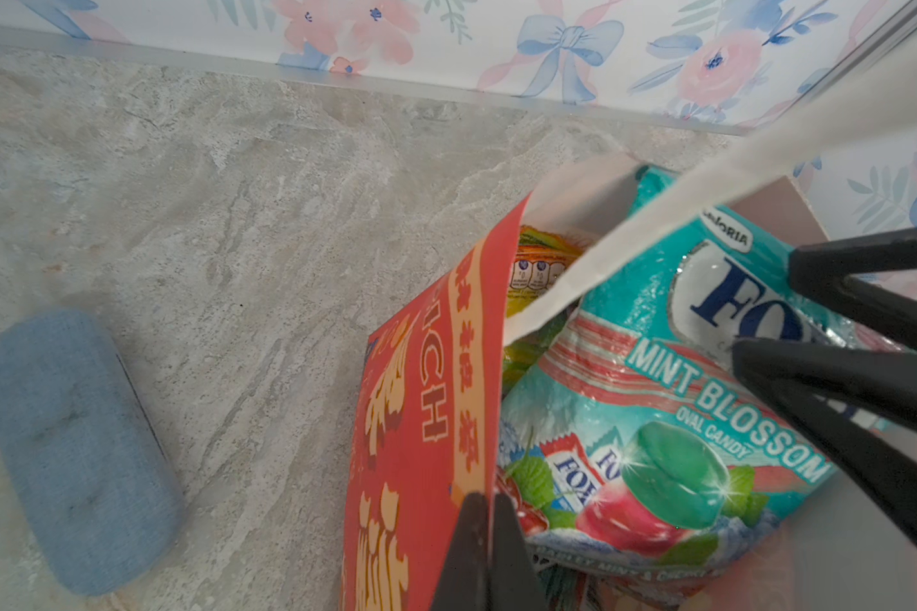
the blue fabric case at <93, 476> measured length: 157 millimetres
